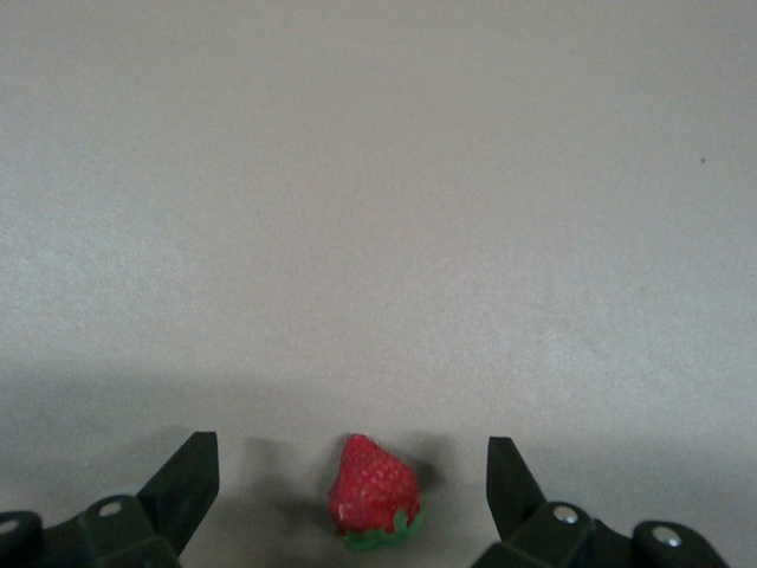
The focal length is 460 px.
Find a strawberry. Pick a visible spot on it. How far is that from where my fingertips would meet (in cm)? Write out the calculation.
Where the fingertips would meet: at (353, 462), depth ≈ 16.4 cm
Strawberry: at (374, 496), depth ≈ 14.6 cm
Forward = object depth − fingertip depth = 14.6 − 16.4 = -1.8 cm
Right of the fingertips ≈ 0.8 cm
Down from the fingertips ≈ 0.4 cm
Distance = √(forward² + right² + down²) = √((-1.8)² + 0.8² + 0.4²) = 2.0 cm
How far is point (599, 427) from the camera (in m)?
0.17
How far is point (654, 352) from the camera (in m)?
0.18
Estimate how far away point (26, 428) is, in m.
0.16
